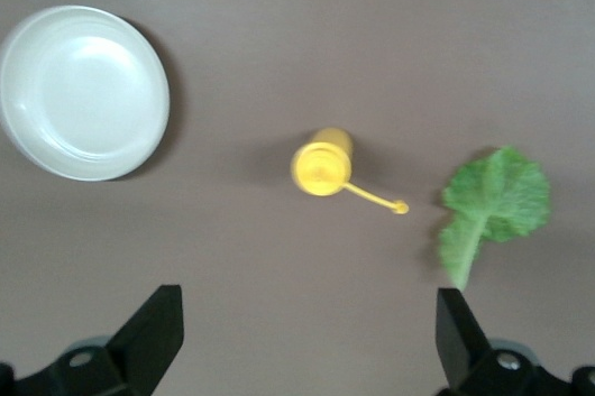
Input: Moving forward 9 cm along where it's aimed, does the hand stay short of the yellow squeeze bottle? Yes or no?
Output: yes
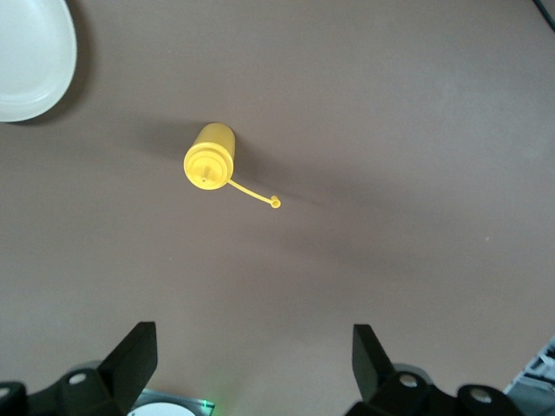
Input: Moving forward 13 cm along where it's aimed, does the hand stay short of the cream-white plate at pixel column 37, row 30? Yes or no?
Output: yes
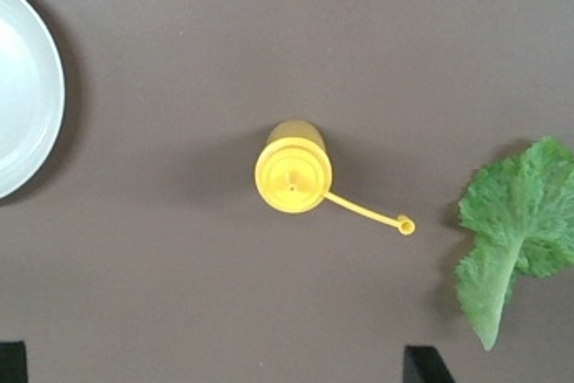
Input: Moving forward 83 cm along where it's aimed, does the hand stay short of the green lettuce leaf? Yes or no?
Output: no
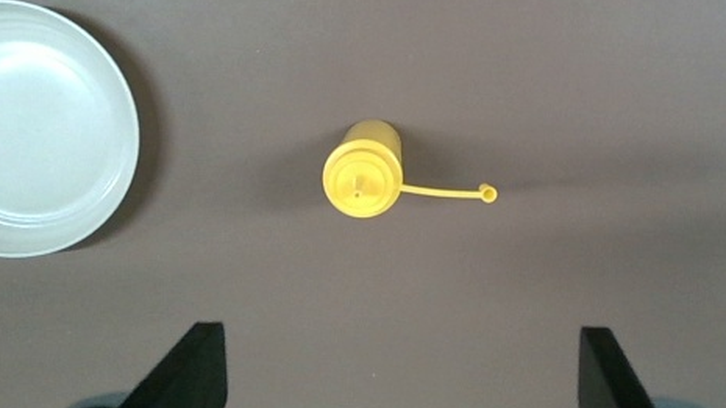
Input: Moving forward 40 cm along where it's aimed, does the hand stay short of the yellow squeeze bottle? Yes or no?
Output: no
